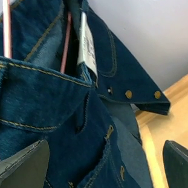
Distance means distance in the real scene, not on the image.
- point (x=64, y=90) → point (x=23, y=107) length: 1.2 inches
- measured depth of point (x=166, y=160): 5.2 inches
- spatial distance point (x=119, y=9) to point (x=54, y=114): 15.6 inches
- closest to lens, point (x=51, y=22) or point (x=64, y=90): point (x=64, y=90)
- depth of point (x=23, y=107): 5.6 inches
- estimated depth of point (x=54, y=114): 6.3 inches
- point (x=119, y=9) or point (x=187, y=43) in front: point (x=119, y=9)
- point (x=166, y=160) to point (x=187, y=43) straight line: 20.4 inches
